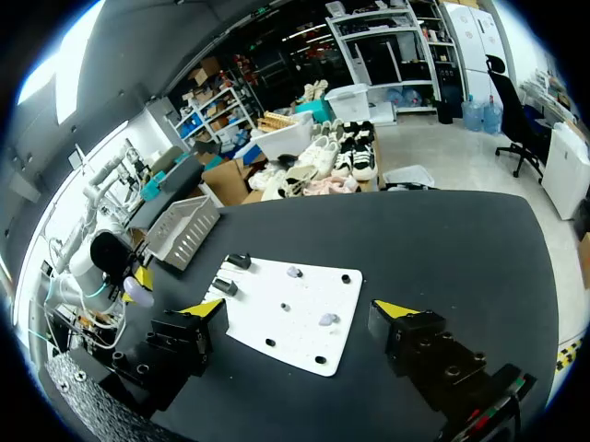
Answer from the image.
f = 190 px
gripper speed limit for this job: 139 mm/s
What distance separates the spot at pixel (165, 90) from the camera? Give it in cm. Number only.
298.4
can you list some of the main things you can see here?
white board, plastic basket, shoes, shelves, office chair, grippers
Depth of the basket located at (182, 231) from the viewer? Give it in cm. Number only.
47.1
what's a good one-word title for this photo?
workshop
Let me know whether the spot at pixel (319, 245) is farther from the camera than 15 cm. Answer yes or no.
Yes
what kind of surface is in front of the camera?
it's a dark grey tabletop with rounded corners.
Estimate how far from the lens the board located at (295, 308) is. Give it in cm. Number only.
27.6
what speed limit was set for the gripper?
139 mm/s
